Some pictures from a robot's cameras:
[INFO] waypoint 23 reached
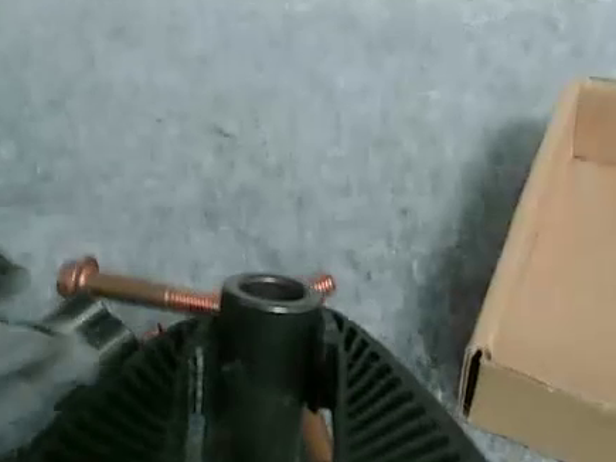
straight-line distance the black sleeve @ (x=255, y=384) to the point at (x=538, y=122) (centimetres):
25.5
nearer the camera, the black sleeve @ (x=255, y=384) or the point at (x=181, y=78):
black sleeve @ (x=255, y=384)
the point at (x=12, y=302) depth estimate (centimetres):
25.8
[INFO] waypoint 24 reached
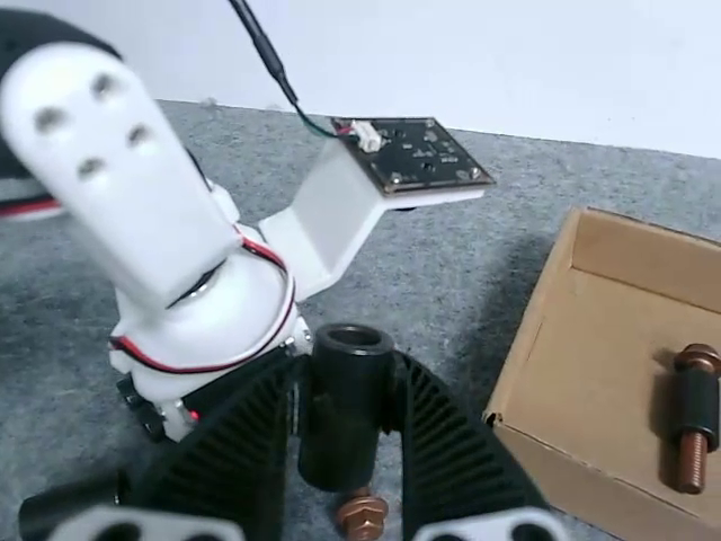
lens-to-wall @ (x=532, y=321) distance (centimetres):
22.1
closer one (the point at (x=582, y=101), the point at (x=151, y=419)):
point at (x=151, y=419)
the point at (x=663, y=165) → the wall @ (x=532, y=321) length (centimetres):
27.4
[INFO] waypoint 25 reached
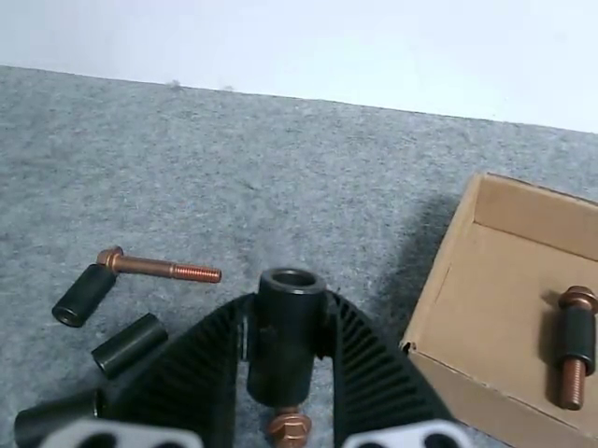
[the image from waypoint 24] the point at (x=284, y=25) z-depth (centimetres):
42.3
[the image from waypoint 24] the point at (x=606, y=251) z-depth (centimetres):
29.2
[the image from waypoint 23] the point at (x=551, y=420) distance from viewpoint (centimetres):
18.9
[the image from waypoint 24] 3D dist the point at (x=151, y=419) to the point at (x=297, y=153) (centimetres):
25.7
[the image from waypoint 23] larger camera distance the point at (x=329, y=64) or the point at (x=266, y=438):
point at (x=329, y=64)
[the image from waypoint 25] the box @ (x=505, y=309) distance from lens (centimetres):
25.1
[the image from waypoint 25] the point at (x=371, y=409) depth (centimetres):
8.5
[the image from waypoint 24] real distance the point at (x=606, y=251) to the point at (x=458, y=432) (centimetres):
23.2
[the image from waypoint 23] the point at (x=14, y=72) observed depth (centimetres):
38.9
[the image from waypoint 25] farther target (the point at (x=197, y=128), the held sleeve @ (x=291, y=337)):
point at (x=197, y=128)
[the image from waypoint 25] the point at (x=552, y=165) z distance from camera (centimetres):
37.6
